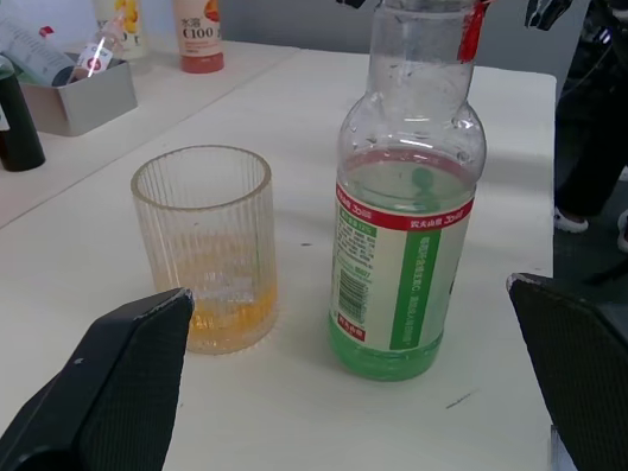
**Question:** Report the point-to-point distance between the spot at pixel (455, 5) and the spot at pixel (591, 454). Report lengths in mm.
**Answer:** 146

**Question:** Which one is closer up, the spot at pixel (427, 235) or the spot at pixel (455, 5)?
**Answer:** spot at pixel (455, 5)

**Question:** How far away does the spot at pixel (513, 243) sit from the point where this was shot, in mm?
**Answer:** 340

